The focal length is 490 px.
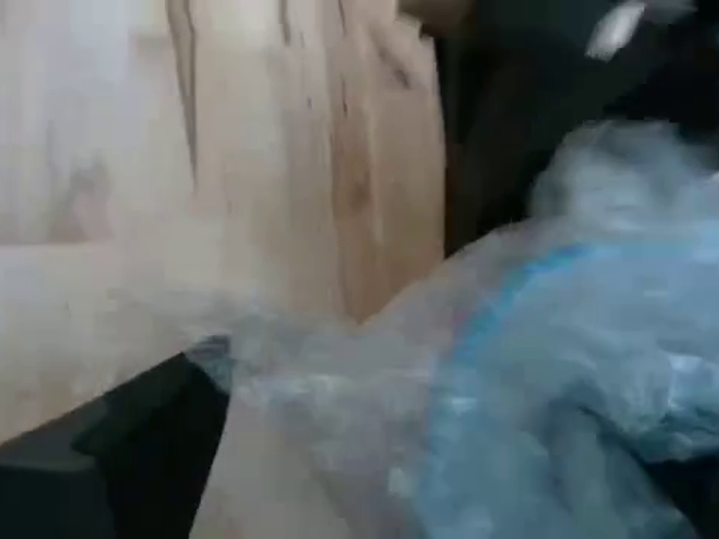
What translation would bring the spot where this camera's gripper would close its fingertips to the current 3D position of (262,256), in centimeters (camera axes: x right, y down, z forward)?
(-4.2, -2.5, 7.6)

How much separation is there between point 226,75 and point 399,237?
0.097 metres

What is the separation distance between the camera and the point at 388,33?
0.720 feet

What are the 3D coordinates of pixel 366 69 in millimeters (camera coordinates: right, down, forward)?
(3, -87, 213)

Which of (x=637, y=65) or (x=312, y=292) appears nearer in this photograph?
(x=637, y=65)

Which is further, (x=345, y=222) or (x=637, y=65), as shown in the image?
(x=345, y=222)

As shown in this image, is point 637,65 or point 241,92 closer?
point 637,65

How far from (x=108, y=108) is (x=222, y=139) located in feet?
0.149

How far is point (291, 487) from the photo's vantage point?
170 millimetres

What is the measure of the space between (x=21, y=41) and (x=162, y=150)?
2.77 inches

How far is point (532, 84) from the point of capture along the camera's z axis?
0.331 ft

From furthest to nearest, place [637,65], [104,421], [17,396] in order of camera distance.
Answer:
1. [17,396]
2. [637,65]
3. [104,421]

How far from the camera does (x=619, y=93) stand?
0.339 ft

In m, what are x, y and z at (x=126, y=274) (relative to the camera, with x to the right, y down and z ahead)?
(-0.085, 0.002, 0.173)

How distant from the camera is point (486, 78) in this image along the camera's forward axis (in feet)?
0.328

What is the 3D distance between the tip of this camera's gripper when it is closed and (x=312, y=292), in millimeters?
81

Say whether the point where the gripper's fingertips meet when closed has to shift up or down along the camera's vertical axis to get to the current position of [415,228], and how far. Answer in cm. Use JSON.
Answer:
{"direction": "up", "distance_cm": 3.7}

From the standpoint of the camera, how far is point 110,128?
0.183m

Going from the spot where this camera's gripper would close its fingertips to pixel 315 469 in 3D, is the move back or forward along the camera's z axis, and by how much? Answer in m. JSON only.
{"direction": "forward", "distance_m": 0.064}

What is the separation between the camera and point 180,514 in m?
0.078

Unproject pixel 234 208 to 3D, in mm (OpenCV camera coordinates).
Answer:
(-49, -24, 187)

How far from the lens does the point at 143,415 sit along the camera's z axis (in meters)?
0.066

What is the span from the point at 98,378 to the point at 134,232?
54 mm

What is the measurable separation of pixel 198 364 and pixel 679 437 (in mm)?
75

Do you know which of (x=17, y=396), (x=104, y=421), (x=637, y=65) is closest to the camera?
(x=104, y=421)

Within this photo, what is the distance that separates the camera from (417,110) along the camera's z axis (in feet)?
0.700

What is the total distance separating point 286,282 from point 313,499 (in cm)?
7.9
